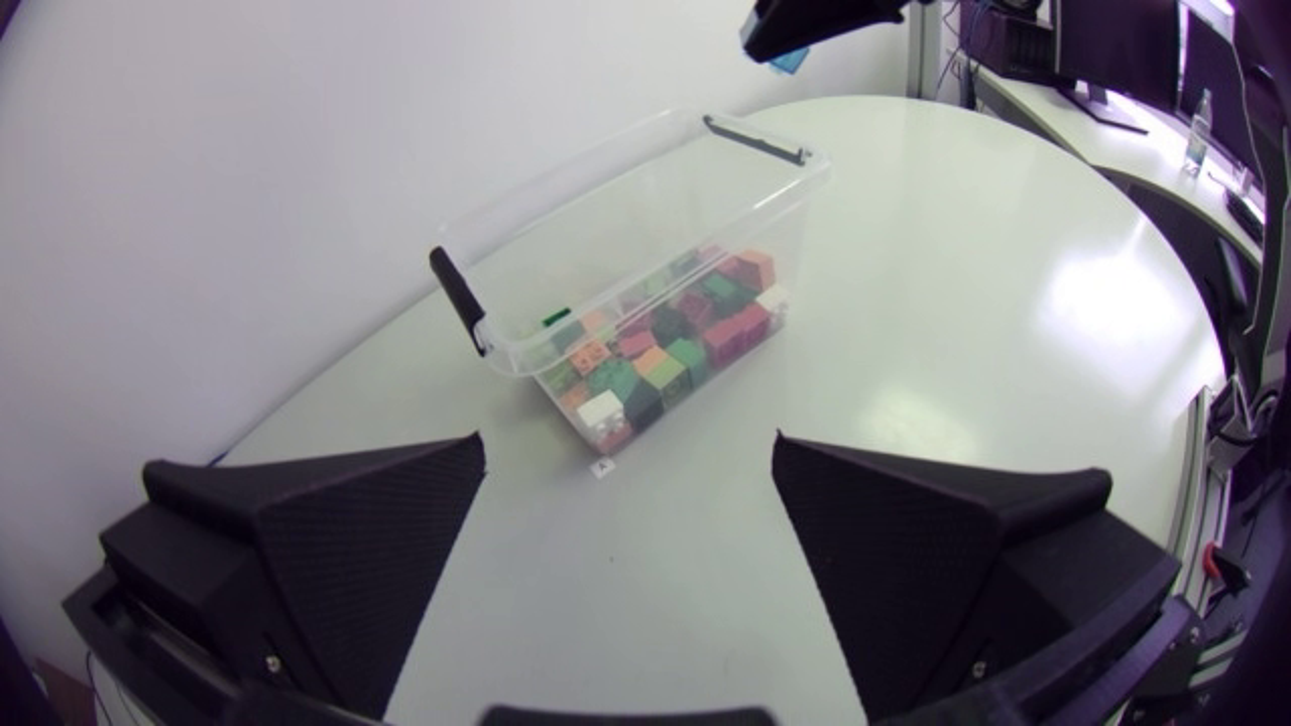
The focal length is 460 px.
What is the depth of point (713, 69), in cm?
70.6
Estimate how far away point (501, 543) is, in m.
0.341
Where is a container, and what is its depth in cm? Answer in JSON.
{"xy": [670, 273], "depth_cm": 25.9}
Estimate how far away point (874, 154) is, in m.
0.616
